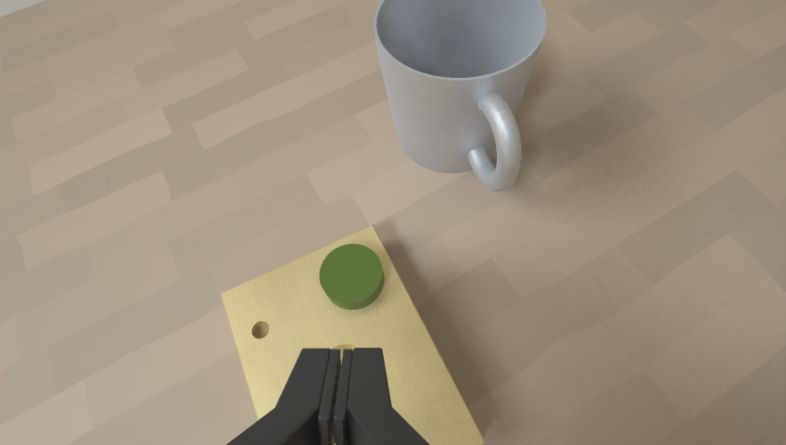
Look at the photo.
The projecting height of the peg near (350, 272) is 1 centimetre.
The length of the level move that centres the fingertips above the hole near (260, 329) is 6 centimetres.
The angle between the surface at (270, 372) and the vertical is 90 degrees.
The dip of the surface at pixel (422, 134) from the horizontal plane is 84 degrees.
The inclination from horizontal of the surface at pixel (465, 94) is 87 degrees.
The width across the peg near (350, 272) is 3 centimetres.
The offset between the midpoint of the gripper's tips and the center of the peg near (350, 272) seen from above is 5 centimetres.
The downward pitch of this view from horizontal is 61 degrees.
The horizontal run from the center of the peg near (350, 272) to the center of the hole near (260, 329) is 4 centimetres.
